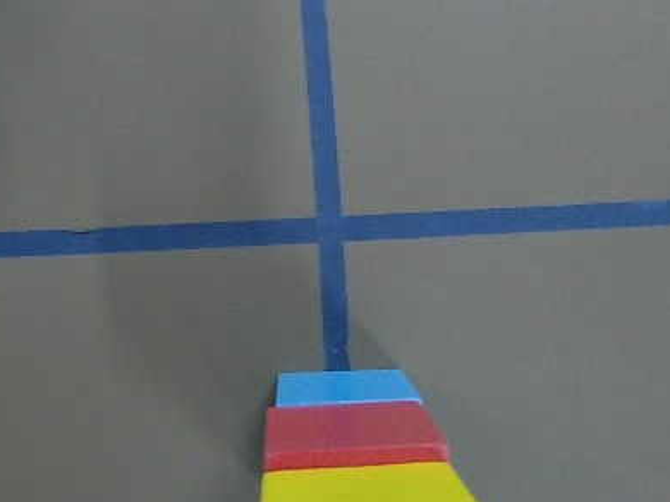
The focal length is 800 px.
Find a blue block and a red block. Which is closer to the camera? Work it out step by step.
Blue block: at (356, 385), depth ≈ 28.3 cm
Red block: at (395, 430), depth ≈ 22.8 cm
Comparison: 22.8 < 28.3
Closer: red block
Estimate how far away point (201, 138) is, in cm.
31.1
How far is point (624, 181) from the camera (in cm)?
31.1
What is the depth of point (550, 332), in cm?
30.8
